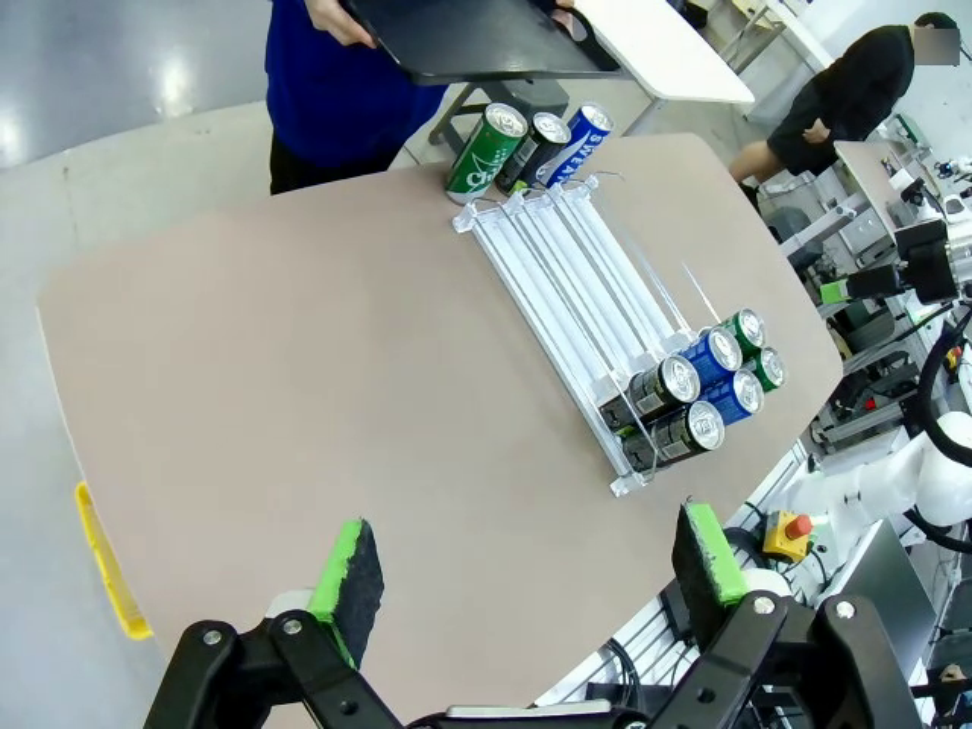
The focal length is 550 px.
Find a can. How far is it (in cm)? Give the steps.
Location: (501, 128)
Edges: (466, 144), (502, 165)
Span in the image = sqrt((502 - 466)^2 + (165 - 144)^2) = 42 px
Physical span: about 4.7 cm
Distance from the camera = focal length * physical span / span in the image = 550 * 4.7 / 42 = 61.5 cm
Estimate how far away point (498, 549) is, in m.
0.52
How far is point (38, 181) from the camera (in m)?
1.22
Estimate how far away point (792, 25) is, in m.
2.65
